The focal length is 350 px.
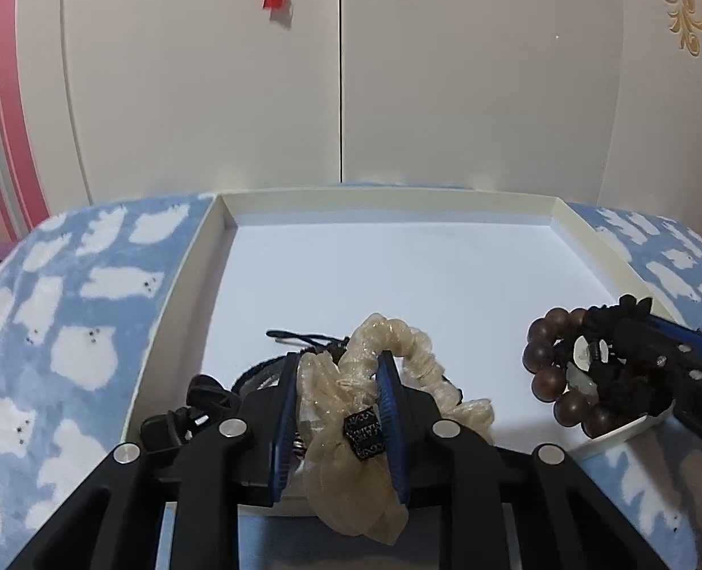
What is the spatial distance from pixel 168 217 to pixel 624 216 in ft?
1.89

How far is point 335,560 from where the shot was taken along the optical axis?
10.6 cm

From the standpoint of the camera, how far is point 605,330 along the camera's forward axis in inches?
6.46

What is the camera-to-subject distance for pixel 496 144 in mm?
366

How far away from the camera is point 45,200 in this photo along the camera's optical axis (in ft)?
1.08

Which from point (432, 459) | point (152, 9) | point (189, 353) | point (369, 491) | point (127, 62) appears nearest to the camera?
point (432, 459)

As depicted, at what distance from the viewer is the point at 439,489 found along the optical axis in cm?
6.4

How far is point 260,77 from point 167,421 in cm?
32.3

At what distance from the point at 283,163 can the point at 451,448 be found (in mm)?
346

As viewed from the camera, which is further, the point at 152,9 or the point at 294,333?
the point at 152,9

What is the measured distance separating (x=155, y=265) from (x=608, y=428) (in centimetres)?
32.1

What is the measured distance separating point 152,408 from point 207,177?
293 millimetres

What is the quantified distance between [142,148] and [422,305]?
0.34m

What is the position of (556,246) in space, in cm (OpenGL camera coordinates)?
(20.0, 3.6, -29.8)

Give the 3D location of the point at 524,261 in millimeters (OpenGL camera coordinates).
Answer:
(148, 20, -272)

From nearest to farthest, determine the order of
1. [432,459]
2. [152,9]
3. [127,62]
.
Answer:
1. [432,459]
2. [152,9]
3. [127,62]

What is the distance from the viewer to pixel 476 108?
33.8 centimetres

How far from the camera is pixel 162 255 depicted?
0.26 m

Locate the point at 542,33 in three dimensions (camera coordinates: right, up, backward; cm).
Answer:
(22.8, 28.9, -28.4)

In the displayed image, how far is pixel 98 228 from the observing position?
0.29 meters

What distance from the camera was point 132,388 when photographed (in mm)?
159

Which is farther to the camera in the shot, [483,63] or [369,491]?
[483,63]

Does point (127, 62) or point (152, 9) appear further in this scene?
point (127, 62)
